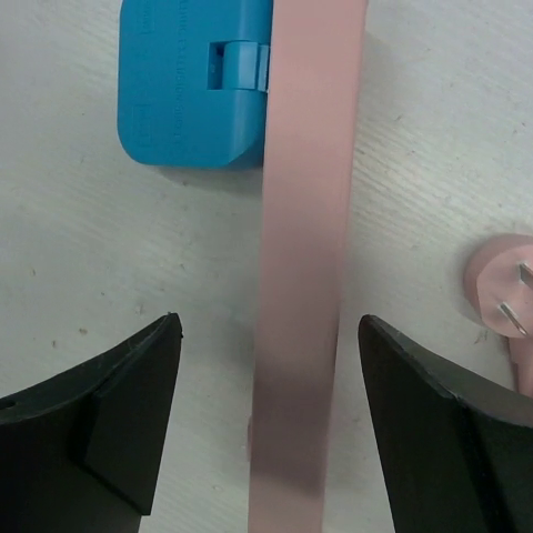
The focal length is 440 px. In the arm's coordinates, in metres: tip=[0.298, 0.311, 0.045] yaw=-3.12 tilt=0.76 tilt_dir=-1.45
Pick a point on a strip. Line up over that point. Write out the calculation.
Strip: pixel (317, 33)
Where the gripper would land: (269, 326)
Offset right in the image ~ 0.015 m
Offset up in the image ~ 0.089 m
Image right, in the arm's axes = (cos(yaw), sin(yaw)) = (cos(-3.12), sin(-3.12)) = (-1.000, -0.022)
Image up, in the arm's axes = (-sin(yaw), cos(yaw)) = (0.022, -1.000)
Move = offset right * image right + offset up * image up = 0.015 * (-1.000, -0.022) + 0.089 * (0.022, -1.000) = (-0.013, -0.089) m
New position = tip + move = (0.298, 0.311) + (-0.013, -0.089) = (0.285, 0.222) m
Distance to move = sqrt((-0.013)**2 + (-0.089)**2) = 0.090 m
Lined up to begin with (within 0.02 m)? 0.090 >= 0.02, so no
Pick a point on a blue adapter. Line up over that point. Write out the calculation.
Blue adapter: pixel (193, 56)
Where the gripper would land: (269, 326)
Offset right in the image ~ -0.024 m
Offset up in the image ~ 0.089 m
Image right, in the arm's axes = (cos(yaw), sin(yaw)) = (cos(-3.12), sin(-3.12)) = (-1.000, -0.022)
Image up, in the arm's axes = (-sin(yaw), cos(yaw)) = (0.022, -1.000)
Move = offset right * image right + offset up * image up = -0.024 * (-1.000, -0.022) + 0.089 * (0.022, -1.000) = (0.026, -0.088) m
New position = tip + move = (0.298, 0.311) + (0.026, -0.088) = (0.324, 0.223) m
Distance to move = sqrt(0.026**2 + (-0.088)**2) = 0.092 m
Lined up to begin with (within 0.02 m)? 0.092 >= 0.02, so no
